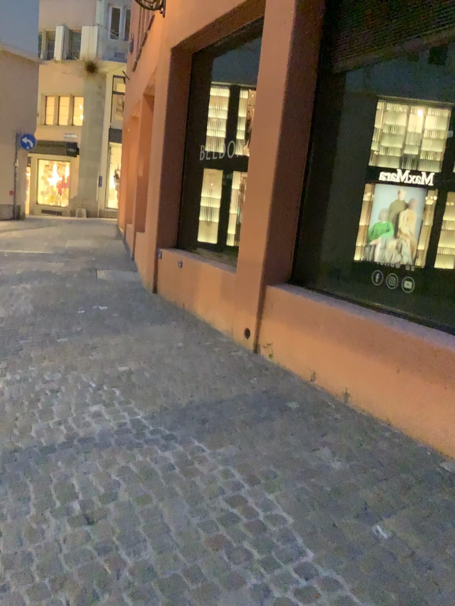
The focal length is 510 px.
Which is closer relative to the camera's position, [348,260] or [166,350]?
[348,260]

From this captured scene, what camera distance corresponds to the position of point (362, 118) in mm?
3879

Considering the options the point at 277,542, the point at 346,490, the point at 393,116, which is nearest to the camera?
the point at 277,542

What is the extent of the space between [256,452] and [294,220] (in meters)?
2.43

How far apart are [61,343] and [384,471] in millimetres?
3077

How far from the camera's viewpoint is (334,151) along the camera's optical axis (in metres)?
4.20

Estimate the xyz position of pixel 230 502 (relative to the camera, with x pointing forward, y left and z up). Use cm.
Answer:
(229, -1, -93)

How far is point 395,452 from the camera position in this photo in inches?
112

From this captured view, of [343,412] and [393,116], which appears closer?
[343,412]

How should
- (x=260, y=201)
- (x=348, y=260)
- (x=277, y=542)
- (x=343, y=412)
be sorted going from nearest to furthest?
1. (x=277, y=542)
2. (x=343, y=412)
3. (x=348, y=260)
4. (x=260, y=201)

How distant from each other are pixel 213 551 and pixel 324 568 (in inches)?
16.8

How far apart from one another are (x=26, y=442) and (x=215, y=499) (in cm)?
115

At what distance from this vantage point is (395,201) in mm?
3584

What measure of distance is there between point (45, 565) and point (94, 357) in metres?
2.49

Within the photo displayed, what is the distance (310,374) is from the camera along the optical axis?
396 cm

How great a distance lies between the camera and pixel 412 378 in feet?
10.0

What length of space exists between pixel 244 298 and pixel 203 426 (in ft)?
6.32

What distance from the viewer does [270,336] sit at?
450cm

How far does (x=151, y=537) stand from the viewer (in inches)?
79.5

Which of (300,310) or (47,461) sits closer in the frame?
(47,461)

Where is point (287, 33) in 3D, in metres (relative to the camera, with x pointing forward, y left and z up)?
(4.33, -0.52, 2.26)

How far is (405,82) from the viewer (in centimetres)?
350

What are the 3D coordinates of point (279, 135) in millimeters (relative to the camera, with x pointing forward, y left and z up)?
(4414, -463, 1411)
